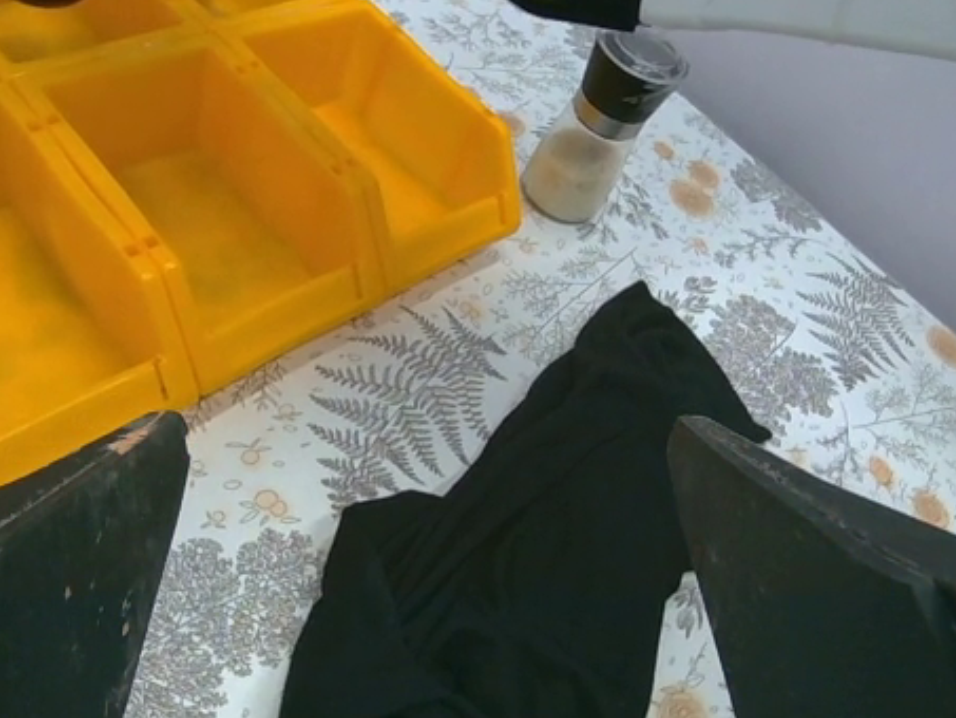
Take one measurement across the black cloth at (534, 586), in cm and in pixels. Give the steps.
True span ≈ 16.8 cm
Endpoints: (349, 509), (657, 638)
Span in the image = √((657 − 349)² + (638 − 509)²) = 334 px
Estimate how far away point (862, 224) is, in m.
0.738
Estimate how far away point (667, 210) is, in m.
0.648
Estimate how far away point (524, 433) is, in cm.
44.5
